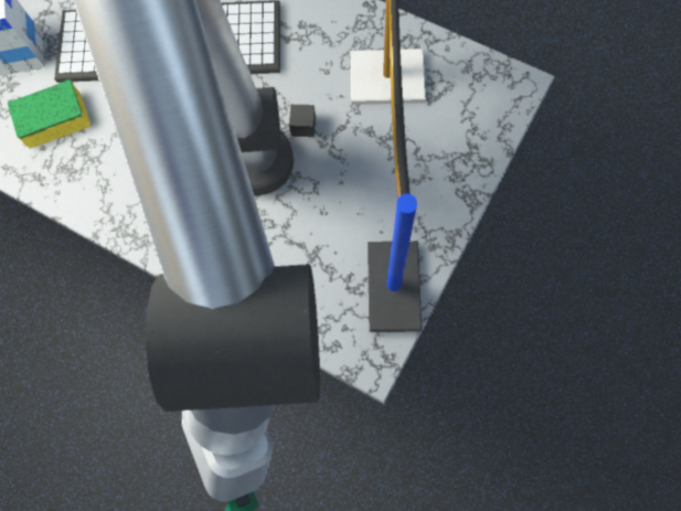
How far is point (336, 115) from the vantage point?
1038mm

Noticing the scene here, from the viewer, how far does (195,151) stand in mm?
356

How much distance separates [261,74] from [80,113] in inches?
11.06

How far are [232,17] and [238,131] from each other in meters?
0.336

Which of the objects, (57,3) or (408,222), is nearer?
(408,222)

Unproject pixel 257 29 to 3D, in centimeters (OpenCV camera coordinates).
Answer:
(-13.2, -36.0, 106.9)

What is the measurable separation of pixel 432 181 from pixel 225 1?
0.461m

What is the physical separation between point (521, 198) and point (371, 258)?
3.411 feet

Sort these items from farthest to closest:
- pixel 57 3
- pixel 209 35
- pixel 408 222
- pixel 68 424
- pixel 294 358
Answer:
pixel 68 424
pixel 57 3
pixel 408 222
pixel 209 35
pixel 294 358

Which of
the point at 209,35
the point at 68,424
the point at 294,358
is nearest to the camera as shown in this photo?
the point at 294,358

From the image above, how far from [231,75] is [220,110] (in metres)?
0.334

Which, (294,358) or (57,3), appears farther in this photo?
(57,3)

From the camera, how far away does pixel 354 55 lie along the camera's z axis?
105.1 centimetres

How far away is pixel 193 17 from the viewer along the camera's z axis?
36.0cm

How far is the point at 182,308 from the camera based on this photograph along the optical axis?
1.209ft

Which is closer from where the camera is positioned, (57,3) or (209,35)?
(209,35)

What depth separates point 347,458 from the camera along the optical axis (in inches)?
66.22

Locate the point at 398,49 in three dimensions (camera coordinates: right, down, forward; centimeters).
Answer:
(6.8, -24.0, 78.2)

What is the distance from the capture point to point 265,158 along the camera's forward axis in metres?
0.947

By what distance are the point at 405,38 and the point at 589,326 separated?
1024mm

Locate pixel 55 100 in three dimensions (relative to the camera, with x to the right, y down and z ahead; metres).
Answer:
(-0.432, -0.234, 1.017)

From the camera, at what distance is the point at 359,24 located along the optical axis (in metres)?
1.085

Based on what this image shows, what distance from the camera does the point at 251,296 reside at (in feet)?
1.219
